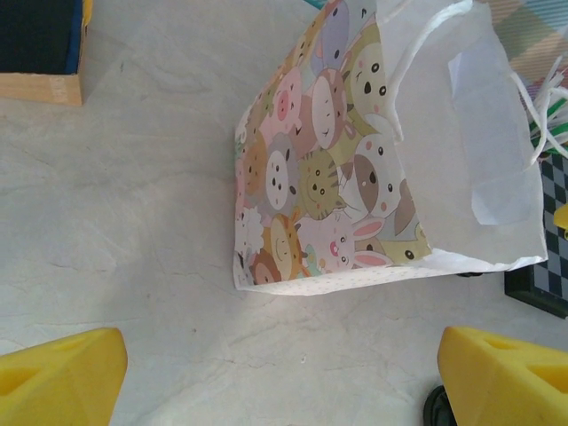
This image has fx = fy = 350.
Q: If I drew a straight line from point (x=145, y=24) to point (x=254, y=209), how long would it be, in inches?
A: About 11.2 in.
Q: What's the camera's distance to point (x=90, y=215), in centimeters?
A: About 35.0 cm.
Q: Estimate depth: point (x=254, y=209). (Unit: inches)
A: About 13.4 in.
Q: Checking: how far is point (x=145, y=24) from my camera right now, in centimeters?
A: About 42.8 cm.
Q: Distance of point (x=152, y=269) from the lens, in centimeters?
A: About 36.4 cm.
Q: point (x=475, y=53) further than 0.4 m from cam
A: No.
